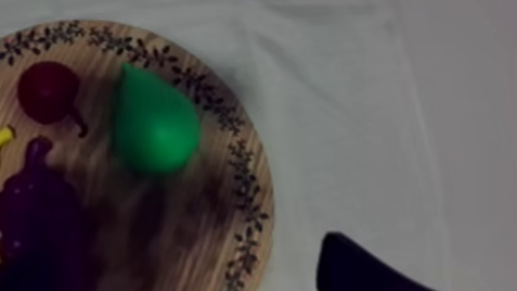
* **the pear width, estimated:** 2.5in
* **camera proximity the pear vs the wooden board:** the pear
